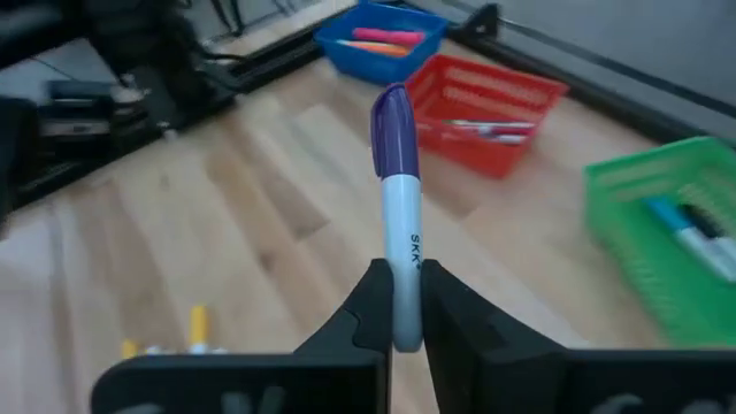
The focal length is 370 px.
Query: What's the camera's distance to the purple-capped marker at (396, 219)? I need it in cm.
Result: approx. 10.5 cm
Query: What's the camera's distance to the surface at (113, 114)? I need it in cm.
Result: approx. 24.3 cm
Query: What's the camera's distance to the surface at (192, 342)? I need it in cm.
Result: approx. 32.3 cm
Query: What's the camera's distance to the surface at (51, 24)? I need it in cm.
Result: approx. 39.0 cm
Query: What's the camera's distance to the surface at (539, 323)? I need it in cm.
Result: approx. 29.0 cm
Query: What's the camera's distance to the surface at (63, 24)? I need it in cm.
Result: approx. 40.1 cm
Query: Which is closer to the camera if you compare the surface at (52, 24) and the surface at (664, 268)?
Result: the surface at (664, 268)
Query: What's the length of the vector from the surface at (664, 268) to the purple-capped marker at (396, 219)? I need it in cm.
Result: approx. 30.6 cm
